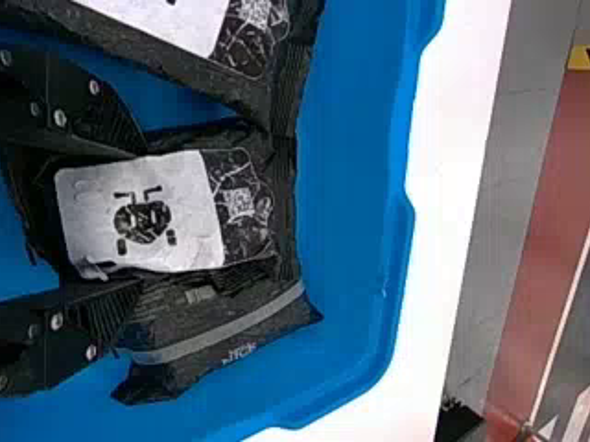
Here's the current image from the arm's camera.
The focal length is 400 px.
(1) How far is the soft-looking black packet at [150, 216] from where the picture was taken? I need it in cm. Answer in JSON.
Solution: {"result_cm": 17.5}
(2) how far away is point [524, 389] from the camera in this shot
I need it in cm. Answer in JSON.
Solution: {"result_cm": 305.0}
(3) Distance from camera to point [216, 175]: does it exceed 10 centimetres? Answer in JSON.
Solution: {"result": true}
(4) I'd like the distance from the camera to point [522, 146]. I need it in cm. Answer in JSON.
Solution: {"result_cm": 190.4}
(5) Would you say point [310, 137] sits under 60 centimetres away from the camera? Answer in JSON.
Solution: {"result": true}
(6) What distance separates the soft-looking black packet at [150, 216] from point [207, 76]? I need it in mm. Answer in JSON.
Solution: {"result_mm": 66}
